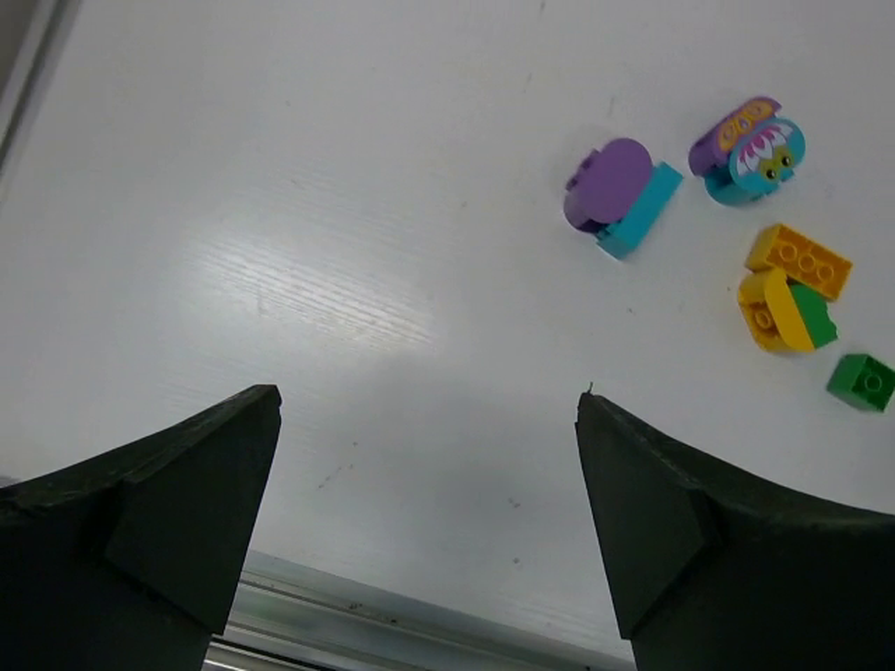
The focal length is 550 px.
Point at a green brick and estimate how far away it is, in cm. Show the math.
Position in the image: (862, 380)
Endpoints: (850, 405), (876, 359)
Span in the image = sqrt((876 - 850)**2 + (405 - 359)**2) = 53 px
Actual span ~ 3.7 cm
Depth = focal length * actual span / span in the image = 550 * 3.7 / 53 = 38.4 cm
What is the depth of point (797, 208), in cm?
41.4
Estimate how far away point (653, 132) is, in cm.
40.5
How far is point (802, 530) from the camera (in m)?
0.06
